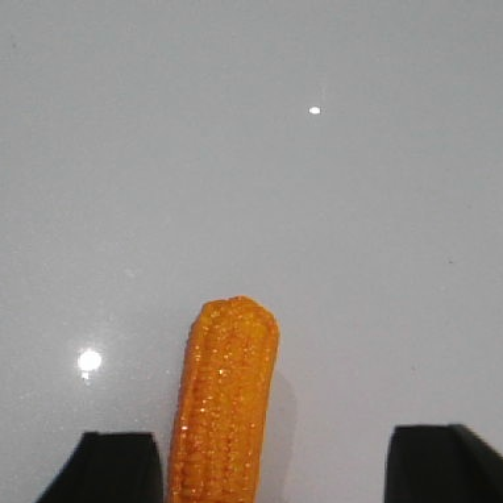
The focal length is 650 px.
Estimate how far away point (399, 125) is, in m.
0.471
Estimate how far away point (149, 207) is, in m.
0.412
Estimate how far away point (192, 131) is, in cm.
45.6
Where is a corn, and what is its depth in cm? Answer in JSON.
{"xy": [232, 345], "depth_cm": 30.7}
